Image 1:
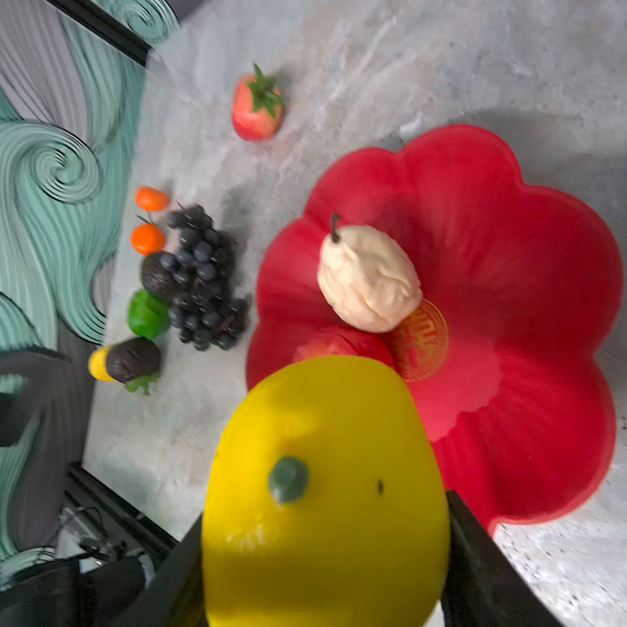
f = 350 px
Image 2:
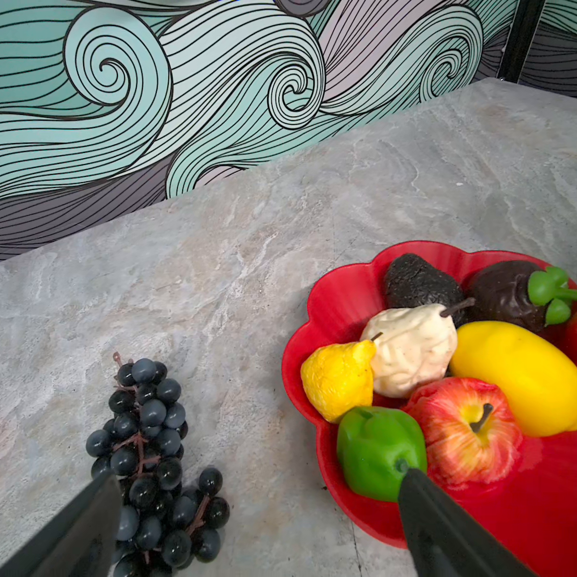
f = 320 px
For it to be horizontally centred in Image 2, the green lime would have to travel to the left.
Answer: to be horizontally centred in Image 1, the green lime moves right.
